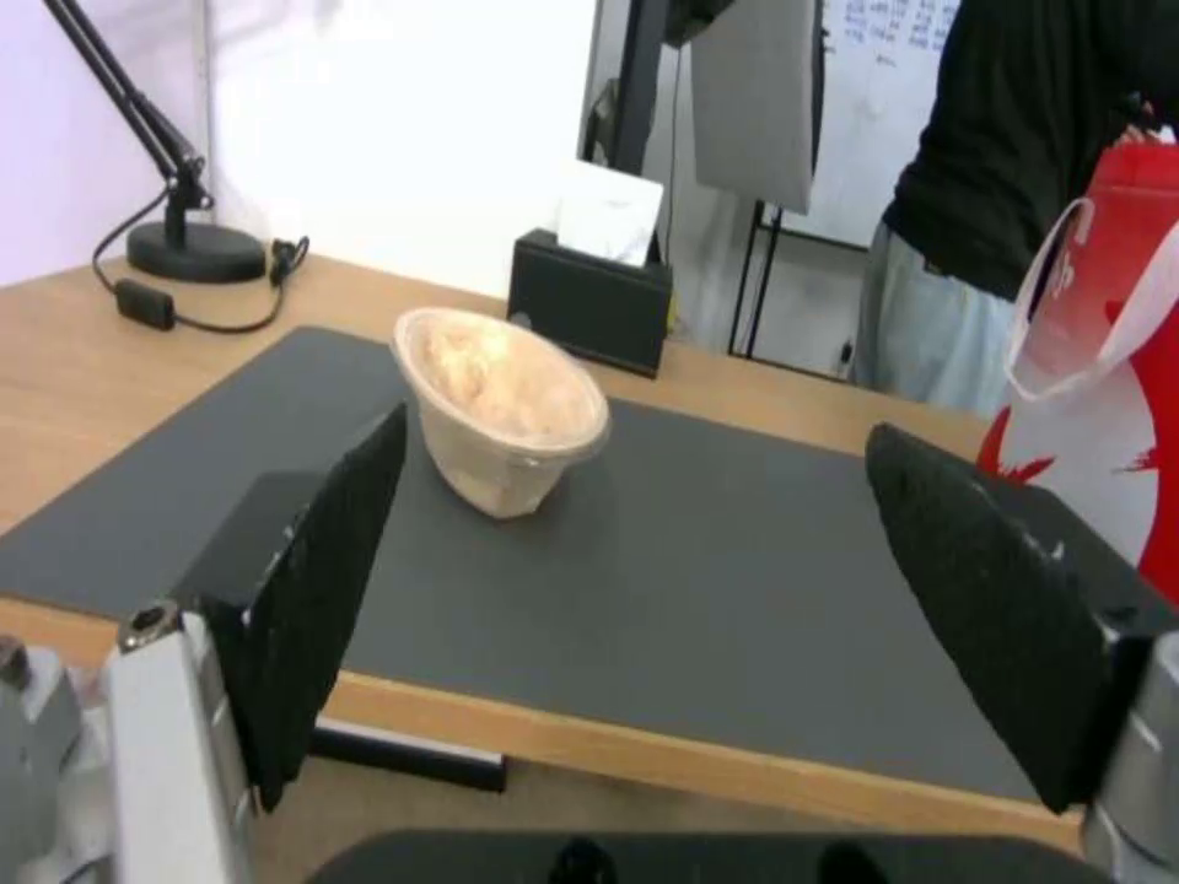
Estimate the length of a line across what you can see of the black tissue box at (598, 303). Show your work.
Real size ≈ 19.6 cm
Opposite edges: (511, 278), (665, 324)
Apparent size = √((665 - 511)² + (324 - 278)²) = 161 px
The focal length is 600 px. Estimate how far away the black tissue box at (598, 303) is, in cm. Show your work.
Depth = focal length · real size / apparent size = 600 · 19.6 / 161 = 73.0 cm
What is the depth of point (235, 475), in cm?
38.7
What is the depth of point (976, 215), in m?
1.241
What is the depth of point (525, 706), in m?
0.310
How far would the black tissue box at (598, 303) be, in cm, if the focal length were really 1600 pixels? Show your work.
Depth = focal length · real size / apparent size = 1600 · 19.6 / 161 = 194.8 cm
